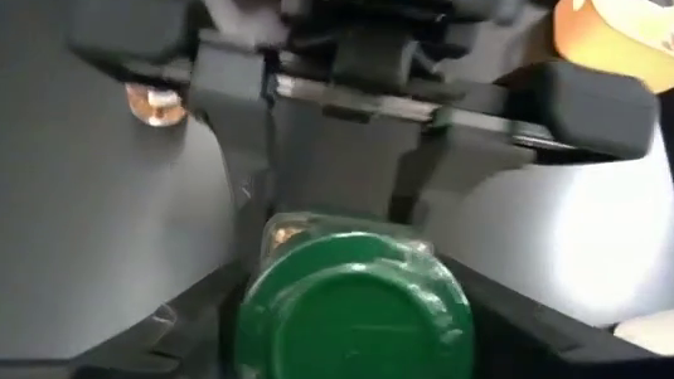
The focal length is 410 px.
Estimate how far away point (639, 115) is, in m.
0.129
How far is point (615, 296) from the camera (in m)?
0.342
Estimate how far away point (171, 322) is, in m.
0.068
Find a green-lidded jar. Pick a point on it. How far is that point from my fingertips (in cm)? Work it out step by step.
Where the fingertips would meet: at (348, 275), depth ≈ 10.9 cm
Green-lidded jar: at (354, 335), depth ≈ 7.4 cm
Ahead = object depth - fingertip depth = 7.4 - 10.9 = -3.5 cm
Right of the fingertips ≈ -0.2 cm
Down from the fingertips ≈ 0.5 cm
Total distance = √(ahead² + right² + down²) = √((-3.5)² + (-0.2)² + 0.5²) = 3.5 cm
